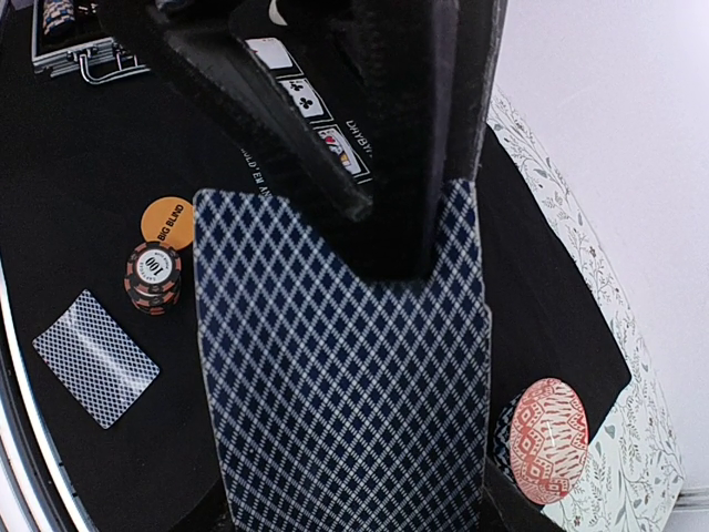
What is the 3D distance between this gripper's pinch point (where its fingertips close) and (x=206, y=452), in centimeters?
18.8

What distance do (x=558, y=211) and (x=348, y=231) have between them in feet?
1.795

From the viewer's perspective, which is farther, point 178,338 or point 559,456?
point 559,456

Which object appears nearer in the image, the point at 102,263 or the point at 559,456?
the point at 102,263

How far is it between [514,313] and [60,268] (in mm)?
434

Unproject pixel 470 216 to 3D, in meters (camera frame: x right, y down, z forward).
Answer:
(0.020, -0.008, 0.065)

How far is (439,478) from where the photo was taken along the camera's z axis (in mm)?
66

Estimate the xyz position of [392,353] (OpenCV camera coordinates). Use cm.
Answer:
(0.6, 1.6, 6.4)

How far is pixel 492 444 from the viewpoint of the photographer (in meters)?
0.298

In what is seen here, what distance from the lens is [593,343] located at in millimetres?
429

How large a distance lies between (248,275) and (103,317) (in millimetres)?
235

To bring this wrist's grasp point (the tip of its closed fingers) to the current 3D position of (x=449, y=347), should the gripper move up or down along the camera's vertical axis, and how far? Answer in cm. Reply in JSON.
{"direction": "up", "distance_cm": 3.7}

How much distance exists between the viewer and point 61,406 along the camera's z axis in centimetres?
19.3

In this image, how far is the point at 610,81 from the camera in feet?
1.410

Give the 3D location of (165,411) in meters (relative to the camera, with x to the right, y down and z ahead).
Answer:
(-0.133, 0.103, 0.226)

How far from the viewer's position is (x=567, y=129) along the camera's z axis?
0.521 m

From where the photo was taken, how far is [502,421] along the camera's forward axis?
28.6cm

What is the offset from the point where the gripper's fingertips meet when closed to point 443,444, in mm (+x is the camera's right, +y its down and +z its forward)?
(16, -17, -27)

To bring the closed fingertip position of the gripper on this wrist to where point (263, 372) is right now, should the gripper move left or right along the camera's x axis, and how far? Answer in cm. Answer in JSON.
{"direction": "left", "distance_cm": 1.7}

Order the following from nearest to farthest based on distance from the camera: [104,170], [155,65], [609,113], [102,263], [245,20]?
[155,65]
[102,263]
[104,170]
[245,20]
[609,113]

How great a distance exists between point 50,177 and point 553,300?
0.551 metres

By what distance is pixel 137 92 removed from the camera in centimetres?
30.8

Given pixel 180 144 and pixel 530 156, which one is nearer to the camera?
pixel 180 144

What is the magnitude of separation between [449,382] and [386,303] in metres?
0.019

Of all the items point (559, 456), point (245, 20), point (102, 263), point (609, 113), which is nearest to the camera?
point (102, 263)

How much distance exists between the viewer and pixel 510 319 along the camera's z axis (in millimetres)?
382

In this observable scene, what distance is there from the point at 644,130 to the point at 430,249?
22.53 inches
